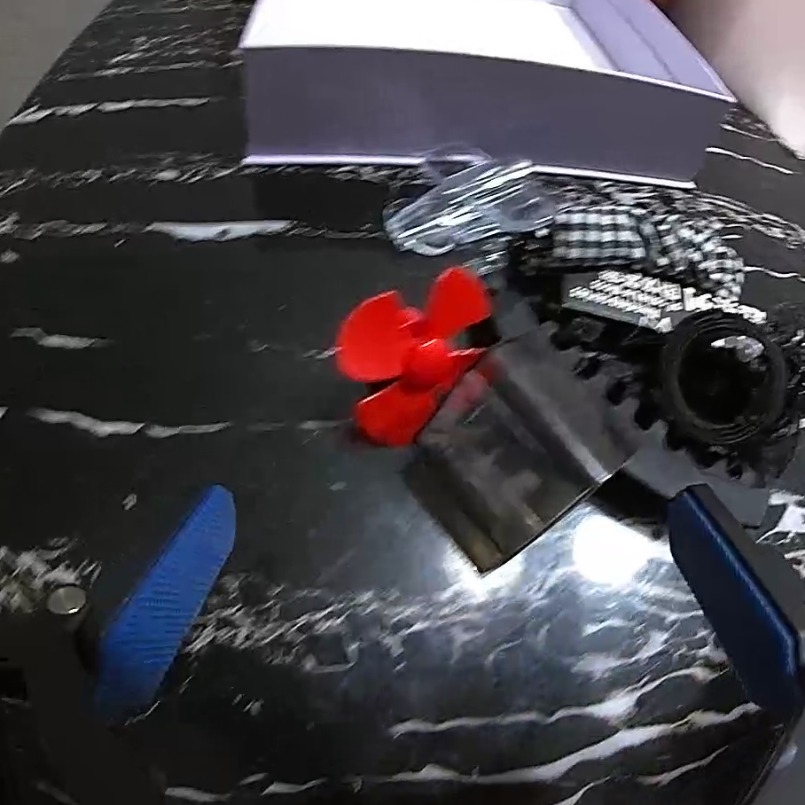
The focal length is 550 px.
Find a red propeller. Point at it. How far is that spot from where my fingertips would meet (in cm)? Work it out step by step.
Where the fingertips would meet: at (445, 471), depth ≈ 13.1 cm
Red propeller: at (392, 343), depth ≈ 14.5 cm
Forward = object depth − fingertip depth = 14.5 − 13.1 = 1.4 cm
Right of the fingertips ≈ -1.4 cm
Down from the fingertips ≈ -3.1 cm
Distance = √(forward² + right² + down²) = √(1.4² + (-1.4)² + (-3.1)²) = 3.7 cm
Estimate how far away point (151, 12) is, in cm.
30.8
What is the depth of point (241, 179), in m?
0.219
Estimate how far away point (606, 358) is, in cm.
19.2
